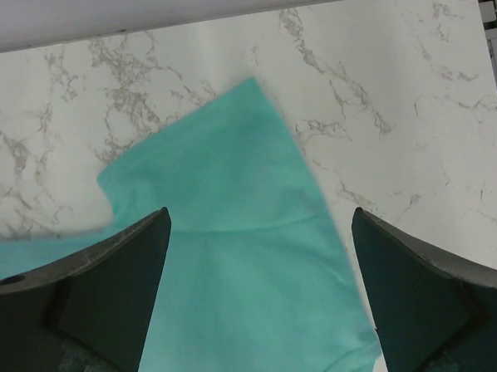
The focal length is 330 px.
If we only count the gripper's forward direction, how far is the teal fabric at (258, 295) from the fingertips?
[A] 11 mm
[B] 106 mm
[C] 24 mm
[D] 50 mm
C
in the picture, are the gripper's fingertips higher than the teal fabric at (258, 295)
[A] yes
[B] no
A
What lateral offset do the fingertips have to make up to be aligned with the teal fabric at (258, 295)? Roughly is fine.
4 mm to the left
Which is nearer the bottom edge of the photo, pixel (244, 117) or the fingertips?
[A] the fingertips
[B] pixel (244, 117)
A
